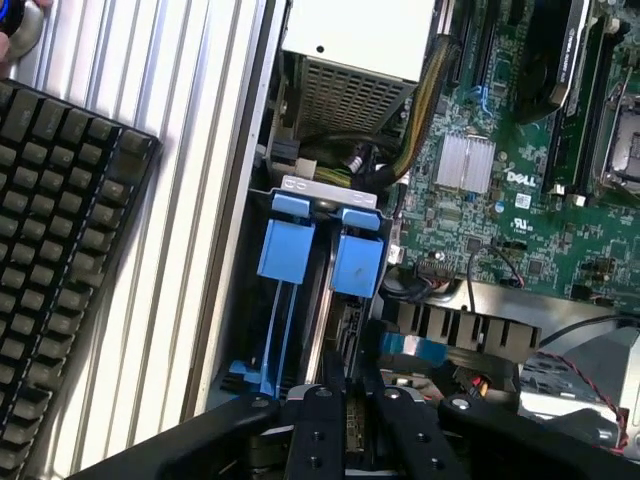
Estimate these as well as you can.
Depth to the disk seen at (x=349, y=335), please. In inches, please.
Around 7.4 in

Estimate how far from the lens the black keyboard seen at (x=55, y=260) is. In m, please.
Around 0.289 m

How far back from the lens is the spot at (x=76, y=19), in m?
Around 0.321 m

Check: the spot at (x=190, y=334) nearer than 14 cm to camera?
Nope

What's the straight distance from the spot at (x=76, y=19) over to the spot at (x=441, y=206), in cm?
Around 33.9 cm

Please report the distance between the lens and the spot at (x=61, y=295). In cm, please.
Around 29.3 cm

